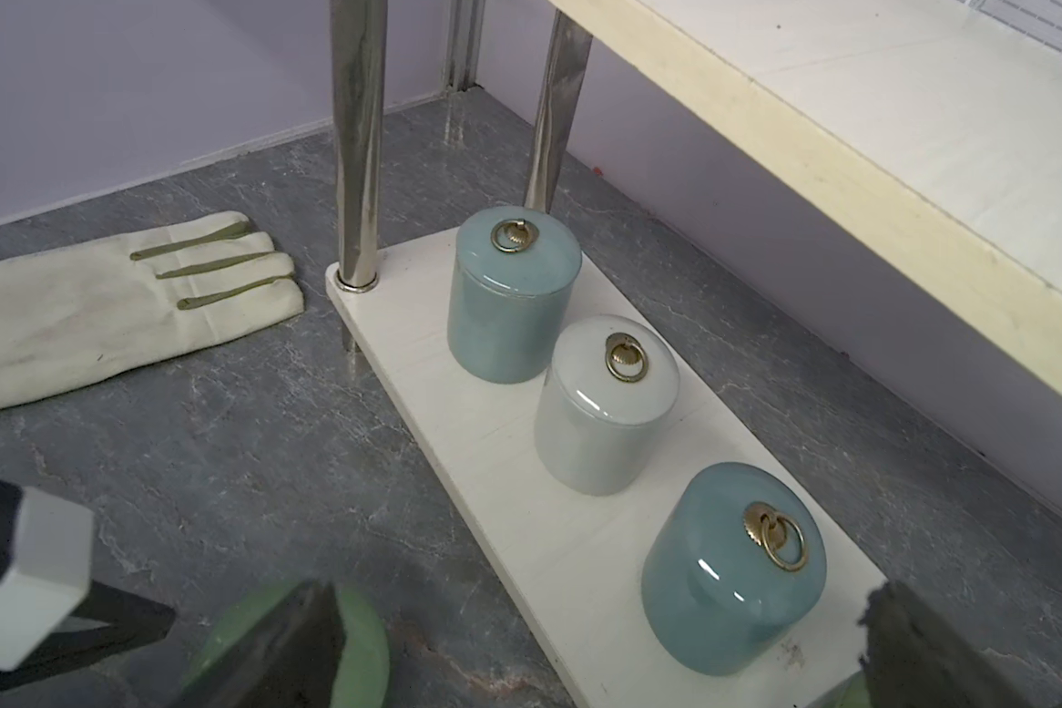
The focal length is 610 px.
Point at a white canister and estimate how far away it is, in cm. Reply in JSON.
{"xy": [610, 389], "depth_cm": 33.4}
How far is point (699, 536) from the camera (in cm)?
29.2
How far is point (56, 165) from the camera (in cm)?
52.2
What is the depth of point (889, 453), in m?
0.561
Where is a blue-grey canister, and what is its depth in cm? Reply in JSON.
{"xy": [519, 256], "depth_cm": 37.5}
